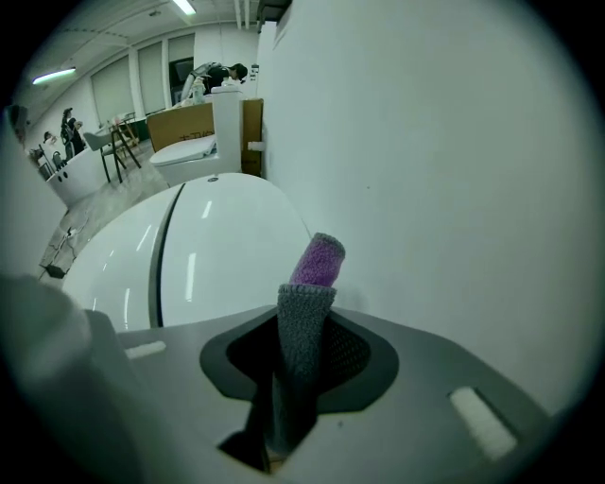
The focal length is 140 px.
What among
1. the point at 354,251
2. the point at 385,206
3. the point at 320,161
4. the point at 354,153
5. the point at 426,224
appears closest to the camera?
the point at 426,224

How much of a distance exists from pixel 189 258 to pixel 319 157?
217 mm

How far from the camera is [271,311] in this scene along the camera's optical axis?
8.6 cm

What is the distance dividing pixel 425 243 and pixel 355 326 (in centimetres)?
6.4

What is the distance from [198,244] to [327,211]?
17.6 cm

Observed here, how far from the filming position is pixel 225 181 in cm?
25.9

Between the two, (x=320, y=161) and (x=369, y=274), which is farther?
(x=320, y=161)

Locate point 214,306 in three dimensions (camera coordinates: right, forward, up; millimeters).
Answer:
(-97, 137, -80)

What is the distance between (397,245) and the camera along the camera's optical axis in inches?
3.63

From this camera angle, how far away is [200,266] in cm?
15.2

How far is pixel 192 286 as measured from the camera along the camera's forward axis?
14.0 centimetres

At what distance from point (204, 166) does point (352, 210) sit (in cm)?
83.5

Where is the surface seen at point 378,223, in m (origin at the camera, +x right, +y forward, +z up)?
(0.062, 0.107, 0.010)

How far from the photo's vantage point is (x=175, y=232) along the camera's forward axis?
168mm

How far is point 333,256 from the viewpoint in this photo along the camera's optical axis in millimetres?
95

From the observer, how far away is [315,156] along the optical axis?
195 mm

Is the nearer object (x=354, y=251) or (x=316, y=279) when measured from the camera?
(x=316, y=279)
